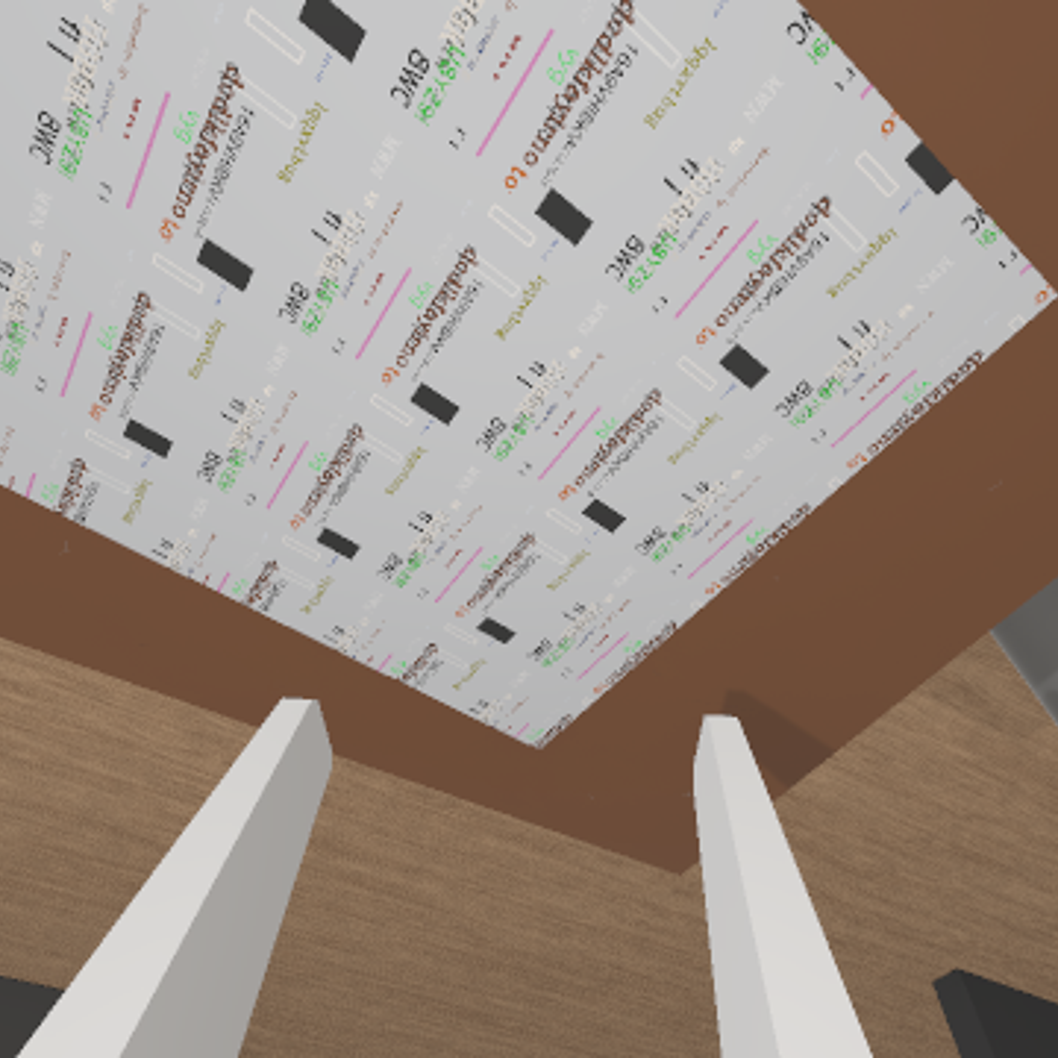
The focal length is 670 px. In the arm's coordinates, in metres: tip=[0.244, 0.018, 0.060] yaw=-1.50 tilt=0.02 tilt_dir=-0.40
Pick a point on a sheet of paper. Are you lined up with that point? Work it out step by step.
Sheet of paper: pixel (342, 289)
Spot straight below the gripper: (542, 485)
Offset right in the image ~ -0.047 m
Offset up in the image ~ 0.051 m
Image right, in the arm's axes = (cos(yaw), sin(yaw)) = (cos(-1.50), sin(-1.50)) = (0.071, -0.997)
Image up, in the arm's axes = (-sin(yaw), cos(yaw)) = (0.997, 0.071)
Move = offset right * image right + offset up * image up = -0.047 * (0.071, -0.997) + 0.051 * (0.997, 0.071) = (0.048, 0.050) m
Goal = tip + move = (0.244, 0.018) + (0.048, 0.050) = (0.292, 0.068) m
Distance to move = sqrt(0.048**2 + 0.050**2) = 0.069 m
Lined up (within 0.02 m)? 0.069 >= 0.02, so no
